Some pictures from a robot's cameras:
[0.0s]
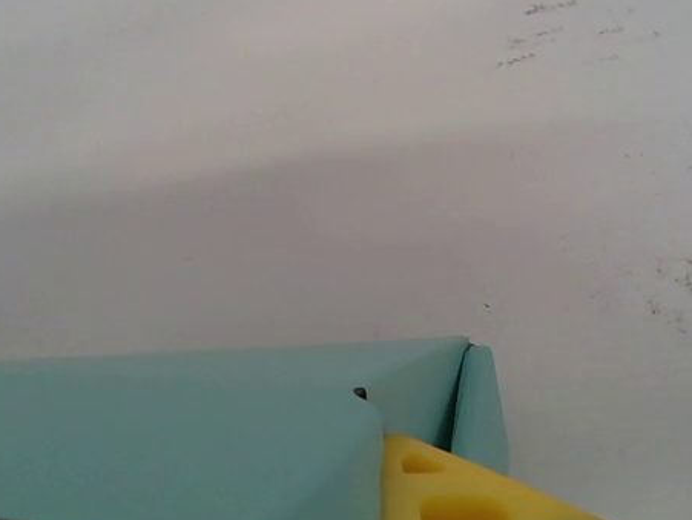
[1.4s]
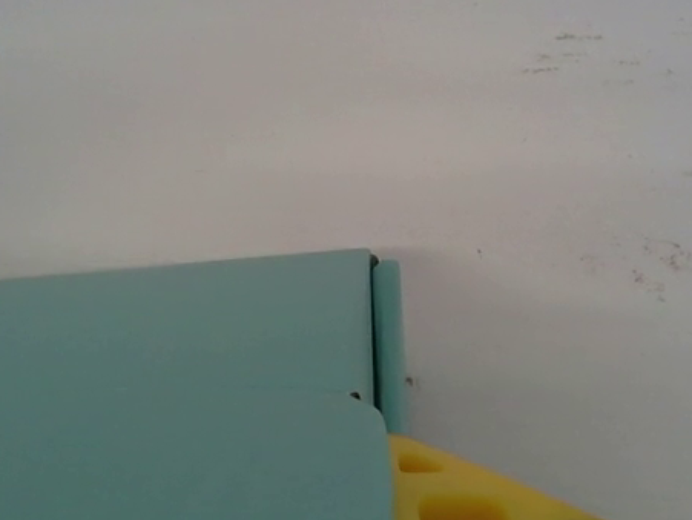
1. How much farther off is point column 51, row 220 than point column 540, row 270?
44 mm
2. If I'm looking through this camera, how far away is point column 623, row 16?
290 mm
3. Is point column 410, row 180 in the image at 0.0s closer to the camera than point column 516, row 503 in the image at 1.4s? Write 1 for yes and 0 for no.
0
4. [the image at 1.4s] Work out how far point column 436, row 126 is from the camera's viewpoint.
256 mm
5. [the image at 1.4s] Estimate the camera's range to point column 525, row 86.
266 mm
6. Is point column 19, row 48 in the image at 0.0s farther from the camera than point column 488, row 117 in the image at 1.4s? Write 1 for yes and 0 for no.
1
